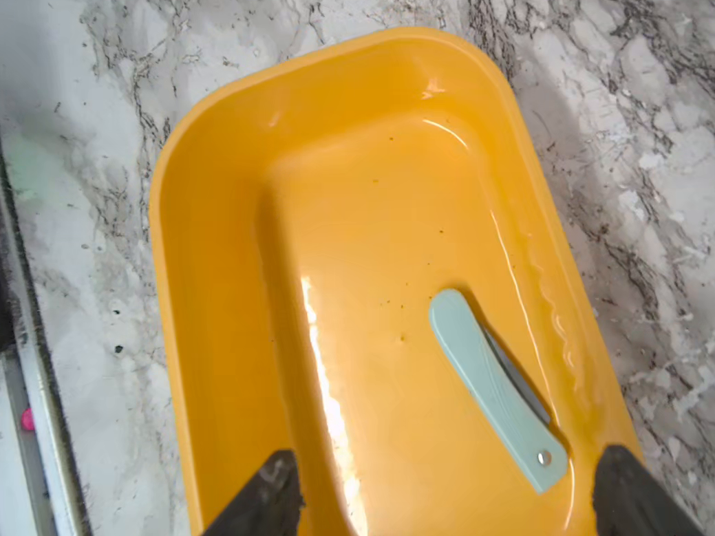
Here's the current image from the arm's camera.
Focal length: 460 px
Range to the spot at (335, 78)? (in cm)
Estimated at 22 centimetres.
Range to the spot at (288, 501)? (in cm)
10 centimetres.
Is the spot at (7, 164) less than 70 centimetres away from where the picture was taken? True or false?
true
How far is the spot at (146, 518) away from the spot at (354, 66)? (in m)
About 0.23 metres.
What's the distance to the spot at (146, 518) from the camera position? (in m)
Somewhere near 0.27 metres.
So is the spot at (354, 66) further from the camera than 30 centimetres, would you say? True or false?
false
